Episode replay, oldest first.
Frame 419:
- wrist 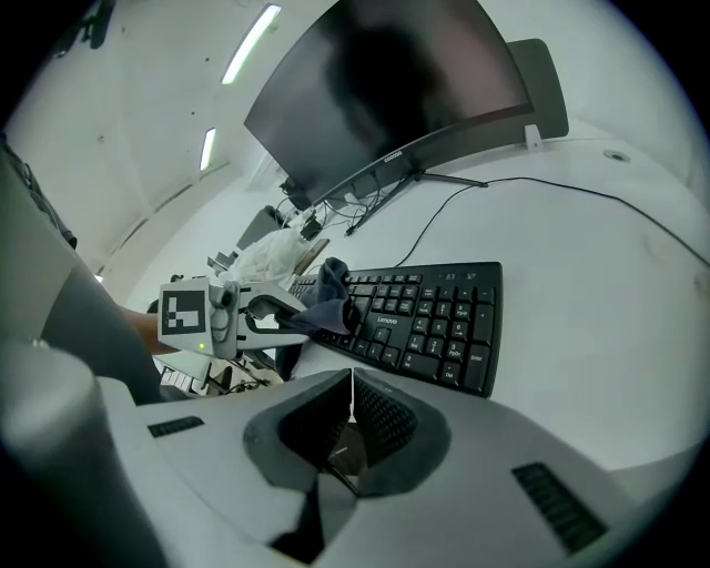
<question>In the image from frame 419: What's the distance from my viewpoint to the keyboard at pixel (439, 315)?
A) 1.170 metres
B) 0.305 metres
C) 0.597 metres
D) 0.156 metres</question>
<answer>D</answer>
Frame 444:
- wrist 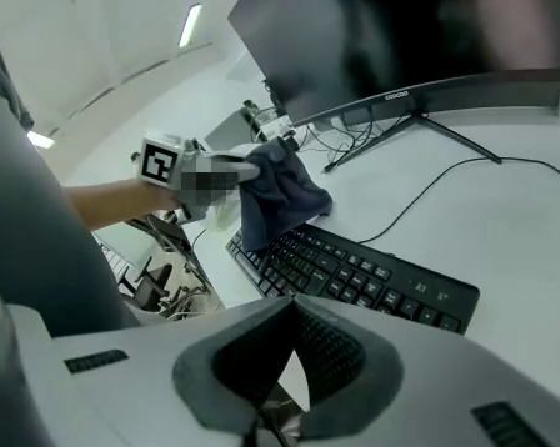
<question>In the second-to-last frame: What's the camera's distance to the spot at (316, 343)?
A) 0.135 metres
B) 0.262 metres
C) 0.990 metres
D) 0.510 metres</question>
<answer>B</answer>
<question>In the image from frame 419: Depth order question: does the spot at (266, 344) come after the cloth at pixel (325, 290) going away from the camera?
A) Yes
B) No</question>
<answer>B</answer>
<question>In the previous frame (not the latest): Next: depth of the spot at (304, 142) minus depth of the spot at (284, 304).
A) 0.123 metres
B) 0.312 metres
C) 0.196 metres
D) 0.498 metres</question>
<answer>A</answer>
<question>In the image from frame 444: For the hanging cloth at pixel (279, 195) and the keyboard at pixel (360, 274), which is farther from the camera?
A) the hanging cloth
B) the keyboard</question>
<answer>A</answer>
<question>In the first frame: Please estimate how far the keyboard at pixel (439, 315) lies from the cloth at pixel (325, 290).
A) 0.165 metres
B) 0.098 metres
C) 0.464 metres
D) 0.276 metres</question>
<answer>A</answer>
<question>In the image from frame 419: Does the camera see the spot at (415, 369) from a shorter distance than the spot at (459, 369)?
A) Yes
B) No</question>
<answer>B</answer>
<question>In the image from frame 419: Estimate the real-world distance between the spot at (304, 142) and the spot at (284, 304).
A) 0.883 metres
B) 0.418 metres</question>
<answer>B</answer>
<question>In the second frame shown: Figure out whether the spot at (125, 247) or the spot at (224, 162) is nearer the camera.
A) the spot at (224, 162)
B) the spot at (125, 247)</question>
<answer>A</answer>
